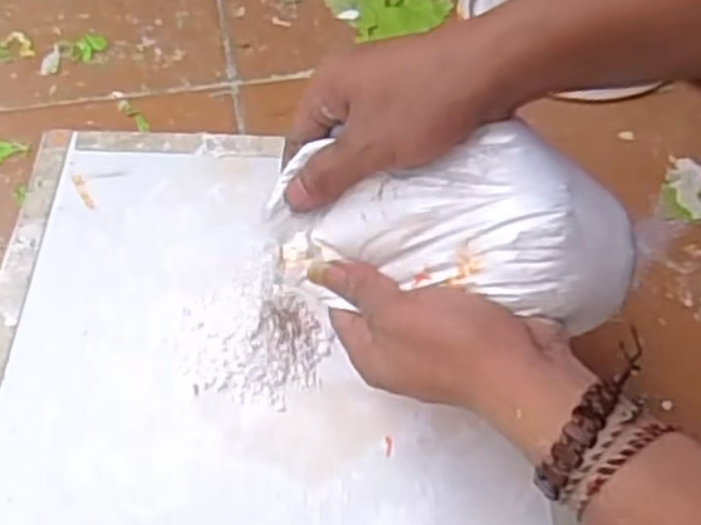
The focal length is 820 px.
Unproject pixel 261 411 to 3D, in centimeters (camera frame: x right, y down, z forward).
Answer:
(-5.2, 8.6, 46.9)

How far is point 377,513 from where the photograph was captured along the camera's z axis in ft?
1.449

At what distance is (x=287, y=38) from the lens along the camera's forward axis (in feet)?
2.243

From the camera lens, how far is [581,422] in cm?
33.8

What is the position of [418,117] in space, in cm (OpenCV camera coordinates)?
(2.8, -6.2, 36.1)

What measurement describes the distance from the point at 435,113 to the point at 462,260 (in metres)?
0.068

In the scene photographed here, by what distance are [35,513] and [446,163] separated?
0.922 feet

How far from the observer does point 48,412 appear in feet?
1.489

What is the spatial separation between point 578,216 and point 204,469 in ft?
0.765

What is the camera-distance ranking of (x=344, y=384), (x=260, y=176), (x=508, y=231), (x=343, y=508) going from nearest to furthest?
(x=508, y=231) → (x=343, y=508) → (x=344, y=384) → (x=260, y=176)

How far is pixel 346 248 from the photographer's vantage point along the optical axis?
0.414 metres

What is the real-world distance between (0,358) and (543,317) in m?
0.313

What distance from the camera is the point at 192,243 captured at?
541 millimetres

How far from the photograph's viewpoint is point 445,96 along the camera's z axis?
1.165 feet

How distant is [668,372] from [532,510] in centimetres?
13.4

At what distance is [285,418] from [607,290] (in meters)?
0.187

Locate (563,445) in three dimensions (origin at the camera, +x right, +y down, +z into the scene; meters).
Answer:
(0.081, 0.071, 0.337)

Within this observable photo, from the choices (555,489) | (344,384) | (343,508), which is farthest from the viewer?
(344,384)

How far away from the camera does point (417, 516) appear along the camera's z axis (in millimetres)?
443

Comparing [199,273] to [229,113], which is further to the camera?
[229,113]

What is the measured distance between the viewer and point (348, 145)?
37.8 cm

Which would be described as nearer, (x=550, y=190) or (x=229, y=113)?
(x=550, y=190)

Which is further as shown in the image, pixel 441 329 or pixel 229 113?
pixel 229 113
